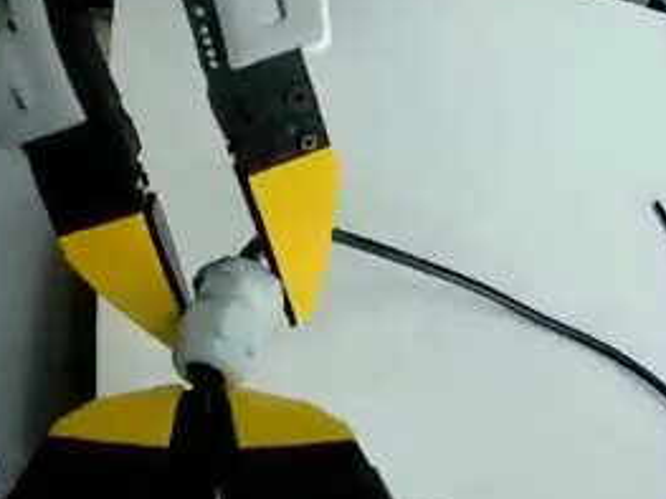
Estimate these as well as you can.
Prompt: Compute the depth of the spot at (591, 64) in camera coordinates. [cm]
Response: 52.5 cm

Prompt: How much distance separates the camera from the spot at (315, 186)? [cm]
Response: 12.4 cm

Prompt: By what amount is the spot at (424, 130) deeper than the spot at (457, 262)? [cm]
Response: 6.1 cm

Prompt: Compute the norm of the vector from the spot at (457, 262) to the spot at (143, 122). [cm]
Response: 20.5 cm

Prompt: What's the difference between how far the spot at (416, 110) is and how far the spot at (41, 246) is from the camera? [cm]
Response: 13.8 cm

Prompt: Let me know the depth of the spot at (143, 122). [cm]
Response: 30.2 cm

